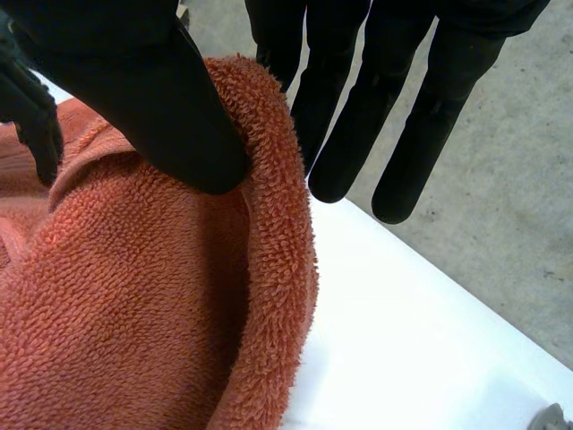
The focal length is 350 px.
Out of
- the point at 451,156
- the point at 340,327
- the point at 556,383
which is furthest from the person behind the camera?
the point at 451,156

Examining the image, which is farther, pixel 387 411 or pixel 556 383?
pixel 556 383

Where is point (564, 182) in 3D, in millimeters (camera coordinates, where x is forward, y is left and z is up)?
(546, -439, 47)

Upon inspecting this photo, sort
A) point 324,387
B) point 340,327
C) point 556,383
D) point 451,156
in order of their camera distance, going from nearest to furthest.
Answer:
point 324,387, point 340,327, point 556,383, point 451,156

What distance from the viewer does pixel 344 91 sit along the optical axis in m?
0.70

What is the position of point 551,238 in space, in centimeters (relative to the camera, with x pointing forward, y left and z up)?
(56.5, -43.3, -4.3)

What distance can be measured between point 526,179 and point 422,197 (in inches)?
6.53

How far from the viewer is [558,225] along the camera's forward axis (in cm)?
55.7

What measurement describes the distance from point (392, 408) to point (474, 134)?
48.3cm

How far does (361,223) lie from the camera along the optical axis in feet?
2.15

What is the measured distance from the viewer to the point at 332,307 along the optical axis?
384 mm

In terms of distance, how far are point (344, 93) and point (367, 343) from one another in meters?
0.51

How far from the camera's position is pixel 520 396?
0.42m

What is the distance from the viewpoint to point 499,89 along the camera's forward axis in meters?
0.57

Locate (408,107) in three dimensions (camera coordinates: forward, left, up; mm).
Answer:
(649, -231, 194)

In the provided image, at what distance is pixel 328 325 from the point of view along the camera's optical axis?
35.5 cm

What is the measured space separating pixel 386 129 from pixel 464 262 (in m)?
0.29

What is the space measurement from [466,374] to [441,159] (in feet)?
1.22

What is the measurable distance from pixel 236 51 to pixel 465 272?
68.2cm

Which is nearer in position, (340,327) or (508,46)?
(340,327)

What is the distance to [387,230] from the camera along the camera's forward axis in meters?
0.70

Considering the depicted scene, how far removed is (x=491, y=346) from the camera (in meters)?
0.50

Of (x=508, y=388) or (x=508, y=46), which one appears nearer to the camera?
(x=508, y=388)
